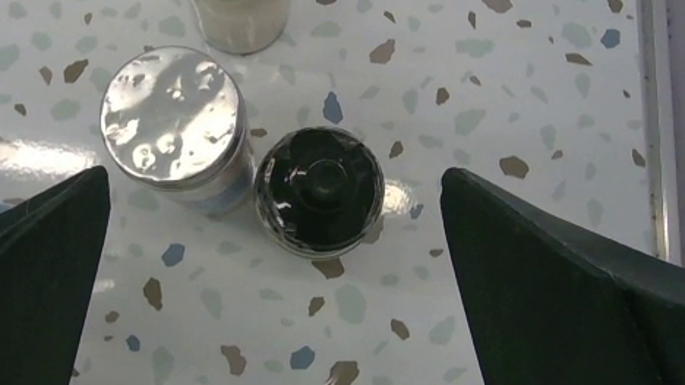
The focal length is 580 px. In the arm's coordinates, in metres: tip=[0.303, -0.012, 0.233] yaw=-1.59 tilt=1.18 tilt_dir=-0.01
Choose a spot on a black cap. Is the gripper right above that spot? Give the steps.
Black cap: pixel (321, 183)
Where the gripper would land: (280, 229)
Offset right in the image: about 0.017 m
Offset up in the image: about 0.013 m
Image right, in the arm's axes = (cos(yaw), sin(yaw)) = (cos(-1.59), sin(-1.59)) = (-0.019, -1.000)
Image up, in the arm's axes = (-sin(yaw), cos(yaw)) = (1.000, -0.019)
Move = offset right * image right + offset up * image up = 0.017 * (-0.019, -1.000) + 0.013 * (1.000, -0.019) = (0.013, -0.017) m
Goal = tip + move = (0.303, -0.012) + (0.013, -0.017) = (0.316, -0.029) m
Length of the move = sqrt(0.013^2 + (-0.017)^2) = 0.021 m
Lined up (within 0.02 m)? 0.021 >= 0.02, so no
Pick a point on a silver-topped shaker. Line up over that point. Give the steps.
Silver-topped shaker: pixel (174, 125)
Where the gripper would land: (280, 229)
Offset right in the image: about -0.041 m
Offset up in the image: about 0.035 m
Image right, in the arm's axes = (cos(yaw), sin(yaw)) = (cos(-1.59), sin(-1.59)) = (-0.019, -1.000)
Image up, in the arm's axes = (-sin(yaw), cos(yaw)) = (1.000, -0.019)
Move = offset right * image right + offset up * image up = -0.041 * (-0.019, -1.000) + 0.035 * (1.000, -0.019) = (0.036, 0.040) m
Goal = tip + move = (0.303, -0.012) + (0.036, 0.040) = (0.339, 0.028) m
Length of the move = sqrt(0.036^2 + 0.040^2) = 0.054 m
Lined up already (within 0.02 m)? 0.054 >= 0.02, so no
